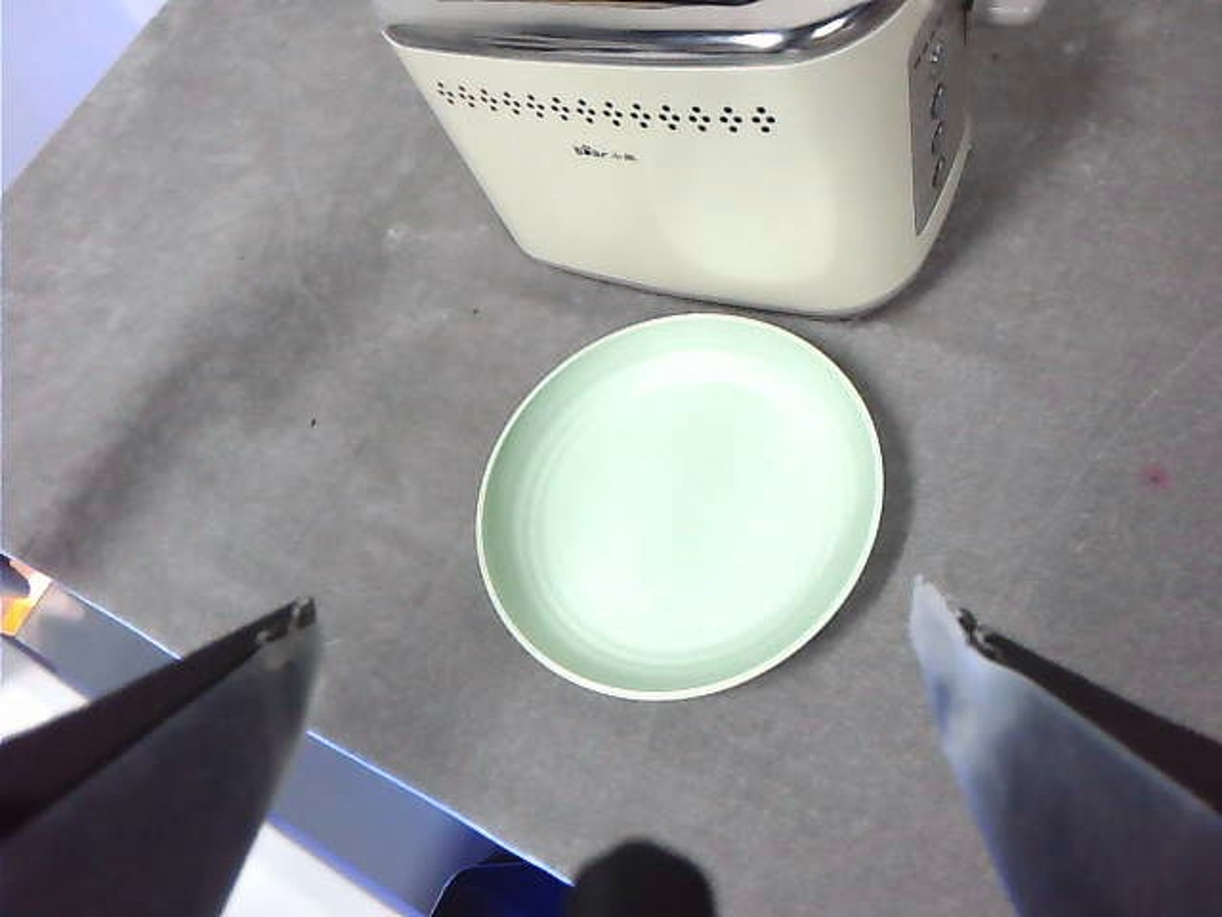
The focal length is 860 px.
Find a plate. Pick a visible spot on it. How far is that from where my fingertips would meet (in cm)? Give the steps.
Where the fingertips would meet: pixel (625, 621), depth ≈ 13.4 cm
Plate: pixel (678, 501), depth ≈ 42.4 cm
Forward = object depth - fingertip depth = 42.4 - 13.4 = 29.0 cm
Right of the fingertips ≈ 2.6 cm
Down from the fingertips ≈ -0.3 cm
Distance = sqrt(forward^2 + right^2 + down^2) = sqrt(29.0^2 + 2.6^2 + (-0.3)^2) = 29.1 cm
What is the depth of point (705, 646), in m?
0.39
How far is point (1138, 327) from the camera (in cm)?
39.7
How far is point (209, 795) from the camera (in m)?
0.10
